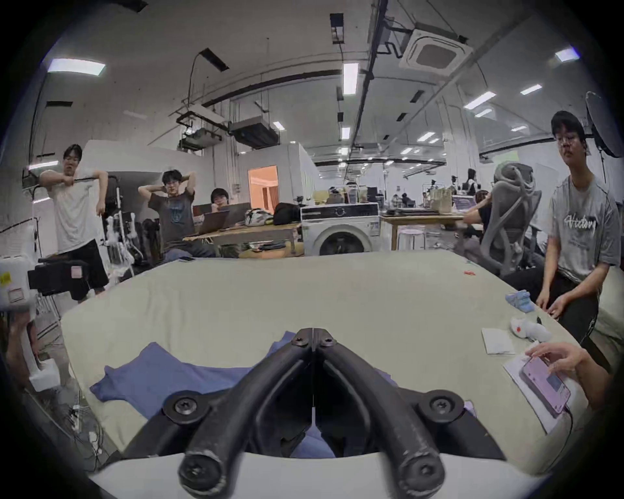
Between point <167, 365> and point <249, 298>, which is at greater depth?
point <249, 298>

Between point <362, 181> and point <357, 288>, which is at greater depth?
point <362, 181>

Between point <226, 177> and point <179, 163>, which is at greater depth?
point <226, 177>

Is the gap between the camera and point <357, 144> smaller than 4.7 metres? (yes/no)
No

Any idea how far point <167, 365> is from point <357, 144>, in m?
I get 9.14 metres.

